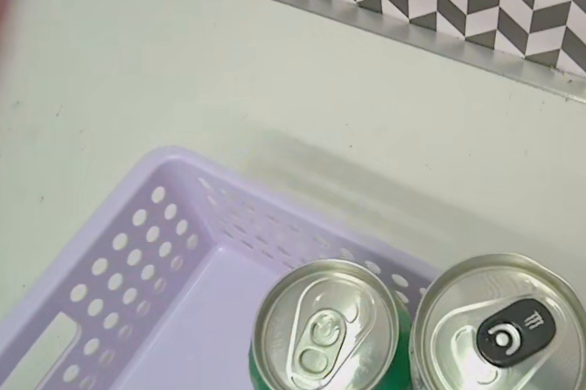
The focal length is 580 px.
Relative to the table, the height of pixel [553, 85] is 0.0 cm.
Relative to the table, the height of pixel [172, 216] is 4.7 cm.
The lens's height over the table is 32.2 cm.
